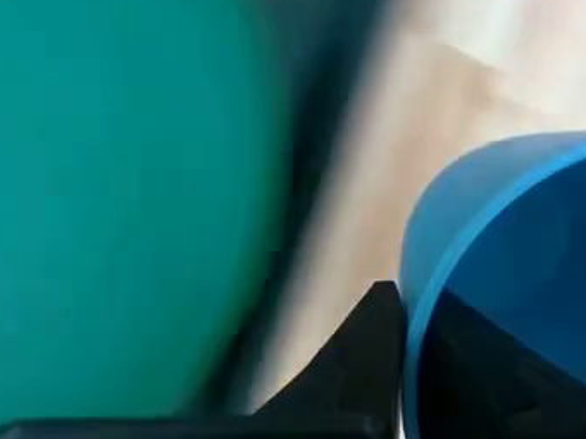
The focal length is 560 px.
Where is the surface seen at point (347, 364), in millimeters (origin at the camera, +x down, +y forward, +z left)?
(18, 70, -7)

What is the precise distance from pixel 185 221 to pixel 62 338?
0.208 feet

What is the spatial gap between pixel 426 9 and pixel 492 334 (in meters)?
0.202

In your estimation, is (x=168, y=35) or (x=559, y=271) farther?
(x=168, y=35)

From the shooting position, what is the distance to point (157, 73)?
8.80 inches

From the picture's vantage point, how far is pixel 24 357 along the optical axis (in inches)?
8.71

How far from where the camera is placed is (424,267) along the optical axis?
3.42 inches

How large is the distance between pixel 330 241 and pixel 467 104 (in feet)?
0.294

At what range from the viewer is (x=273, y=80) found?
0.762 feet

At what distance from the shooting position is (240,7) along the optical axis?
226mm

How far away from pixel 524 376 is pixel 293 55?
193 mm

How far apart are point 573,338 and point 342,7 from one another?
16.4 cm

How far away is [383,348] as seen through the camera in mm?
74

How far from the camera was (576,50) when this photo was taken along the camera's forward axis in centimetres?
25.5

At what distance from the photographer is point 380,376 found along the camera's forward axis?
67 millimetres

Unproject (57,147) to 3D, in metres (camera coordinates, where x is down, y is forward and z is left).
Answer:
(-0.028, 0.222, 0.089)

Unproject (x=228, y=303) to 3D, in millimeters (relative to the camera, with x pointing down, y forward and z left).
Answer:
(33, 227, 25)

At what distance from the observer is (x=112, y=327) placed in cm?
22.3

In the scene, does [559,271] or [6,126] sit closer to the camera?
[559,271]

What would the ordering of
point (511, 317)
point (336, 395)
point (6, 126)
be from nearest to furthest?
point (336, 395)
point (511, 317)
point (6, 126)

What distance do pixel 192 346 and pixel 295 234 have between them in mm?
61

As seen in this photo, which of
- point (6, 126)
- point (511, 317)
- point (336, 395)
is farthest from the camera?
point (6, 126)
